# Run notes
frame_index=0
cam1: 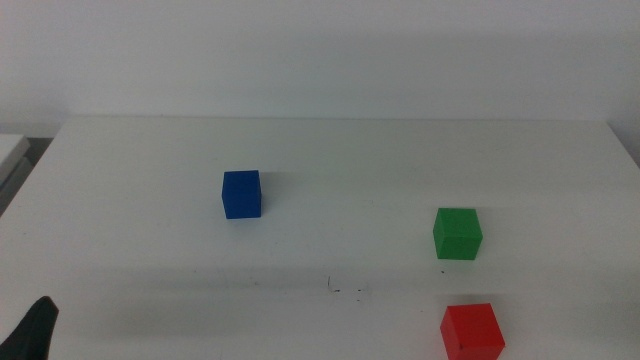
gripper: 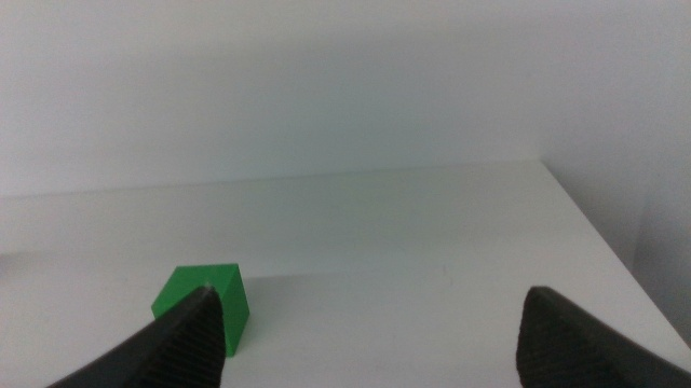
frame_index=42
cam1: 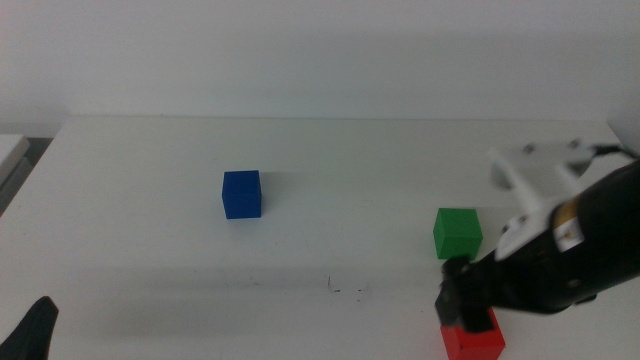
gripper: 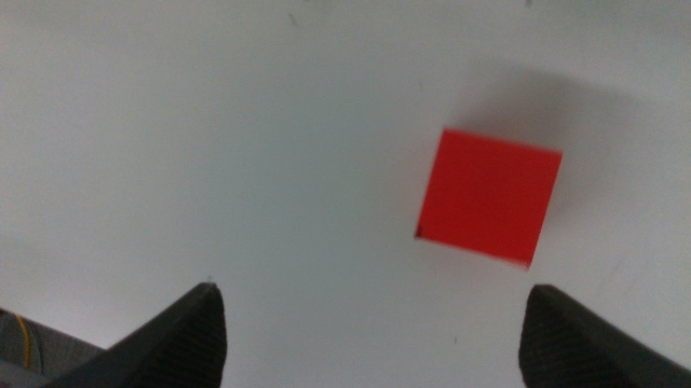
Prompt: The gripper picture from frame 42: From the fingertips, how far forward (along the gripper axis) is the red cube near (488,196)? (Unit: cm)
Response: 8.6 cm

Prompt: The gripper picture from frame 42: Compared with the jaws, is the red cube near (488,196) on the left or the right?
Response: Right

